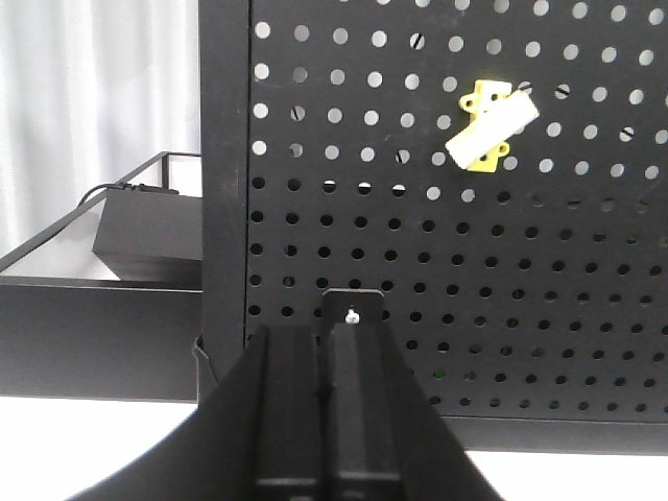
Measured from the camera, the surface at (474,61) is 21 cm away.
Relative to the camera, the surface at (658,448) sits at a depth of 28 cm.
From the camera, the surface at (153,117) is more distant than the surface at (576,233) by 69 cm.
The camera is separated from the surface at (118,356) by 29 cm.
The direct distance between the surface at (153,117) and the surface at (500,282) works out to 81 cm.
